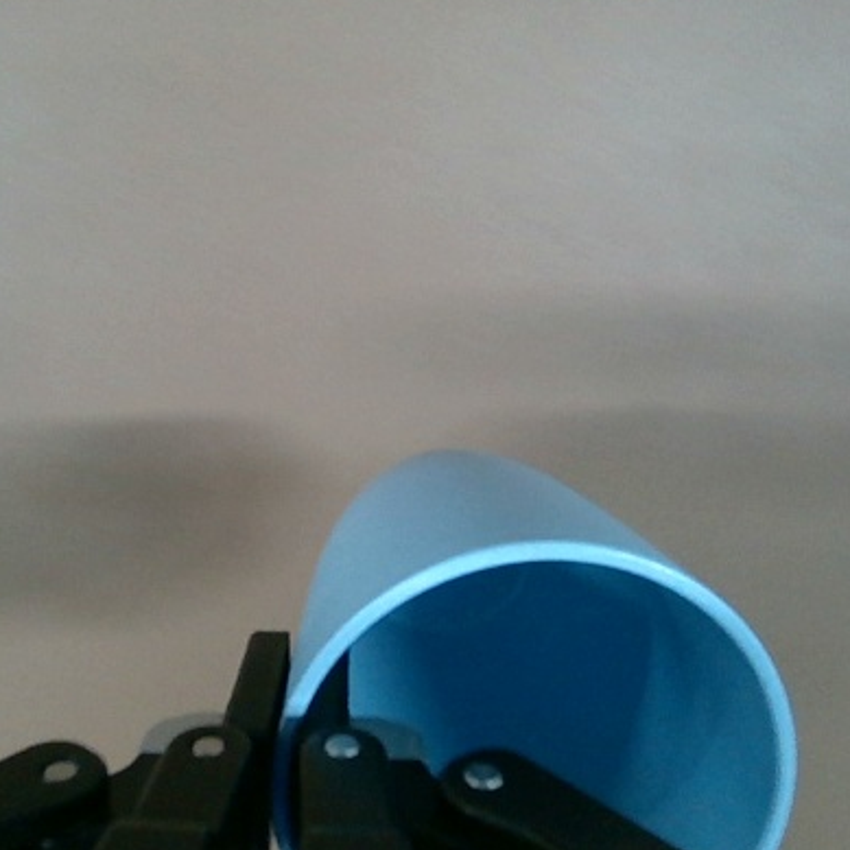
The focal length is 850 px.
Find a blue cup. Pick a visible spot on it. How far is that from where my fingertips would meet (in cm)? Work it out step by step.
Where the fingertips would meet: at (296, 716), depth ≈ 16.4 cm
Blue cup: at (501, 617), depth ≈ 25.1 cm
Forward = object depth - fingertip depth = 25.1 - 16.4 = 8.7 cm
Right of the fingertips ≈ 5.5 cm
Down from the fingertips ≈ 0.3 cm
Total distance = √(forward² + right² + down²) = √(8.7² + 5.5² + 0.3²) = 10.3 cm
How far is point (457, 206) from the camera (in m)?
0.331
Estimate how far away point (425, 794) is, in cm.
11.6
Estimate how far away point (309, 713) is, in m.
0.131
